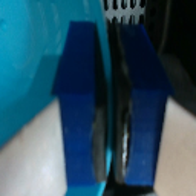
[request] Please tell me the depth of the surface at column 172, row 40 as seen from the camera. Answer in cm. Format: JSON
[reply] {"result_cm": 22.6}
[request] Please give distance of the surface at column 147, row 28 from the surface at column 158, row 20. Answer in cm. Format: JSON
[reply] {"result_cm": 1.3}
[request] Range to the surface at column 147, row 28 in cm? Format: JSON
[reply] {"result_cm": 21.7}
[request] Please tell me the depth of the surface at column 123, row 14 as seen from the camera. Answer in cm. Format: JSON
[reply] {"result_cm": 21.1}
